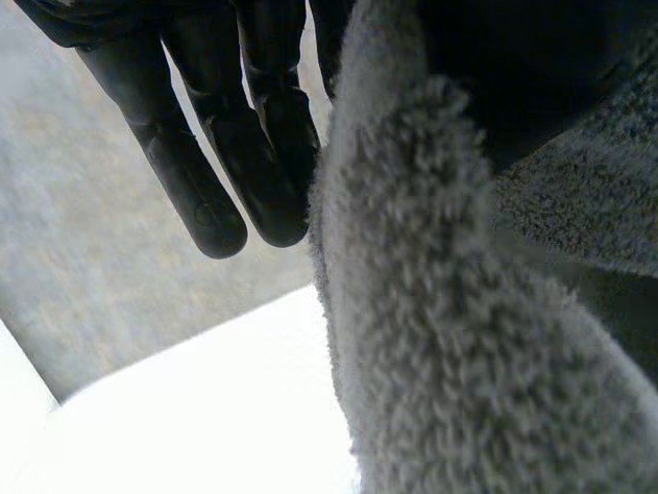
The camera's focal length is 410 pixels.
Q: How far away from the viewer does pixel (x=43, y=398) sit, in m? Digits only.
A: 0.646
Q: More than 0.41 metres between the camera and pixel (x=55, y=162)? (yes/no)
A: Yes
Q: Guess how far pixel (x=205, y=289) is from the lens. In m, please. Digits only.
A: 0.721
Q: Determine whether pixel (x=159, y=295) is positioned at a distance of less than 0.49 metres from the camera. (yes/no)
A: No
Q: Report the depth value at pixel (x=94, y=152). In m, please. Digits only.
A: 0.628
